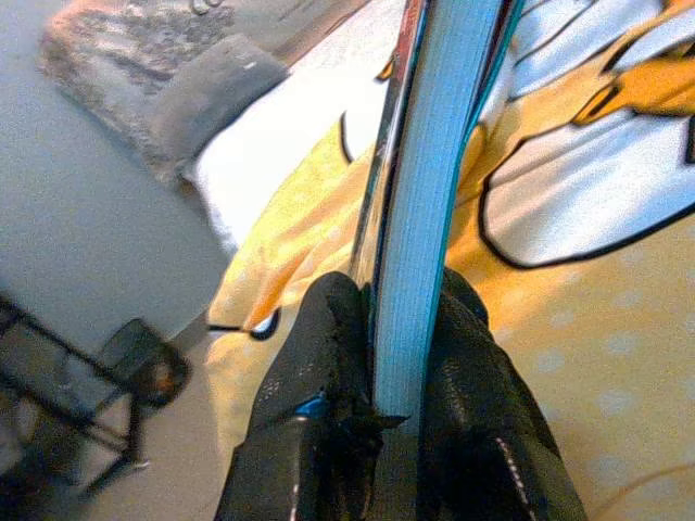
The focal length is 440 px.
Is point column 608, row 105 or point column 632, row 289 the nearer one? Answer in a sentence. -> Measured from the camera, the closer of point column 608, row 105 and point column 632, row 289 is point column 632, row 289.
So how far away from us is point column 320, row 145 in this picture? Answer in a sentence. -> Seen from the camera, point column 320, row 145 lies at a depth of 429 mm.
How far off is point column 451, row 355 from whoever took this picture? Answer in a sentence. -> Seen from the camera, point column 451, row 355 lies at a depth of 65 mm.
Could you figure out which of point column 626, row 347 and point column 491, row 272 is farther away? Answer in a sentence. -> Depth comparison of point column 626, row 347 and point column 491, row 272: the farther is point column 491, row 272.
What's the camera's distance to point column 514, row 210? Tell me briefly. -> The depth of point column 514, row 210 is 256 mm.
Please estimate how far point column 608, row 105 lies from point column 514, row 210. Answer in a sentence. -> Point column 608, row 105 and point column 514, row 210 sit about 89 mm from each other.
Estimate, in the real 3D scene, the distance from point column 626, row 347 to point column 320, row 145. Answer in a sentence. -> The segment joining point column 626, row 347 and point column 320, row 145 has a length of 327 mm.
